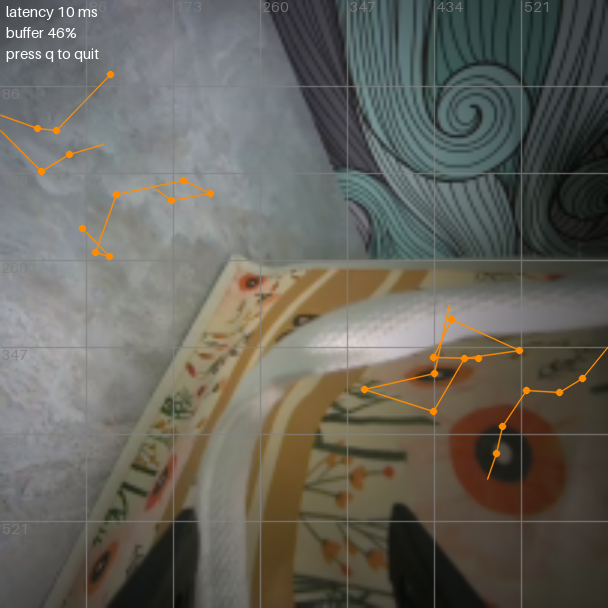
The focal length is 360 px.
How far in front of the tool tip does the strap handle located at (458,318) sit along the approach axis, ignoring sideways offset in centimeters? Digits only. 1.9
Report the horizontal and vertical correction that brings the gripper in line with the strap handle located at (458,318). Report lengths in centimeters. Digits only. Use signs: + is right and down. 4.2, -4.6
